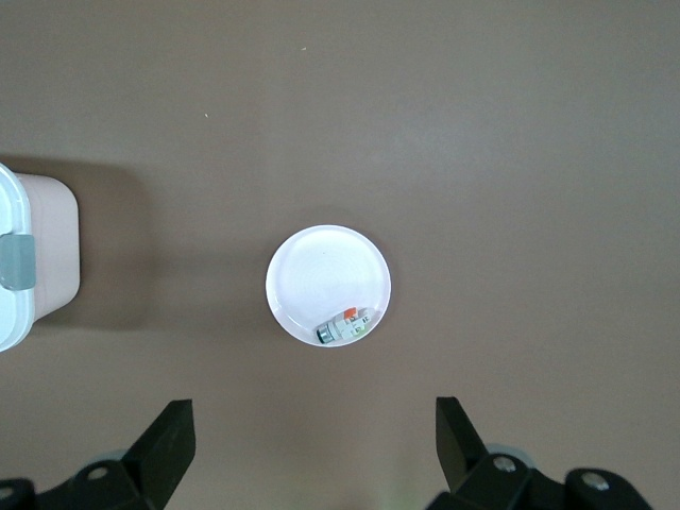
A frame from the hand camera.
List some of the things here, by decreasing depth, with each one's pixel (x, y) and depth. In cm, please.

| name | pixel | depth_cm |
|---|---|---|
| white round plate | [320, 272] | 61.8 |
| small white bottle | [352, 323] | 61.6 |
| white plastic container | [39, 245] | 50.5 |

